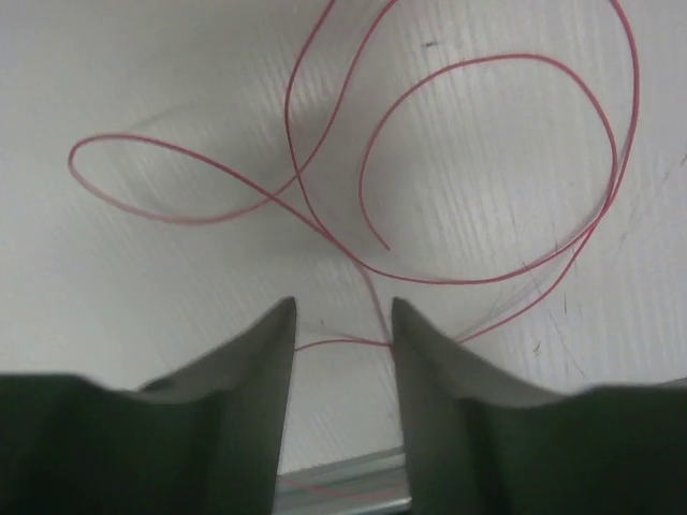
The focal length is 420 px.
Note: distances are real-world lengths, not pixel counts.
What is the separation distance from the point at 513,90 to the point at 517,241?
61mm

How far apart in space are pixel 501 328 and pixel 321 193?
4.11 inches

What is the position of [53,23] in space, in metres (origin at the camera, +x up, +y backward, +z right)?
(0.087, -0.150, -0.106)

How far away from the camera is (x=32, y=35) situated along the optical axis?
0.500 ft

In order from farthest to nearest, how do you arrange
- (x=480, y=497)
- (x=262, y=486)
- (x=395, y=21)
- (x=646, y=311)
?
1. (x=646, y=311)
2. (x=395, y=21)
3. (x=262, y=486)
4. (x=480, y=497)

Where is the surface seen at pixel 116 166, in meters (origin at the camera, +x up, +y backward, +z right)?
(0.039, -0.170, -0.093)

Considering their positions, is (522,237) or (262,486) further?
(522,237)

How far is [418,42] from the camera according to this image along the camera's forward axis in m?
0.149

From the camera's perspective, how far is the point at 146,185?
17.3 centimetres

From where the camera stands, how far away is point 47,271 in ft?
0.622

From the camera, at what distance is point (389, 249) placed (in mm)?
181

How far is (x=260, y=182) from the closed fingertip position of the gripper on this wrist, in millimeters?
64

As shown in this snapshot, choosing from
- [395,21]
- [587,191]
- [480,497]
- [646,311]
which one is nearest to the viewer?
[480,497]

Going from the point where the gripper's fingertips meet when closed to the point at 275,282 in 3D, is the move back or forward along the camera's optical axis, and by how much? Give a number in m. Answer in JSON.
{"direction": "forward", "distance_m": 0.039}

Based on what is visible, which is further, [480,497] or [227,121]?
[227,121]

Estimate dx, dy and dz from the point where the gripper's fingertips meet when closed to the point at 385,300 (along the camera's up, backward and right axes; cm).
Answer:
(0.0, -4.2, 2.0)

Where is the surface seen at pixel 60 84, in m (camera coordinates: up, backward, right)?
(0.068, -0.158, -0.109)

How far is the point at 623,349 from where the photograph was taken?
19.7 cm

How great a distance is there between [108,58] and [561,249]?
196mm

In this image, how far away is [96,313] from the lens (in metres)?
0.198

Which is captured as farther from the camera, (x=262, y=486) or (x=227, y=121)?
(x=227, y=121)

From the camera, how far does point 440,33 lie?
0.485ft

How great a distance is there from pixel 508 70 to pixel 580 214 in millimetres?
66

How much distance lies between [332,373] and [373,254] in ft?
0.218

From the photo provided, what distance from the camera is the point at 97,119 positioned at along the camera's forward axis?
0.163 m

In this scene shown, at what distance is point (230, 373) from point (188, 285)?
120mm

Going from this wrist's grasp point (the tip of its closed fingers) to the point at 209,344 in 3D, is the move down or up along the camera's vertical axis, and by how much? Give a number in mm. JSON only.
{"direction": "down", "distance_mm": 22}
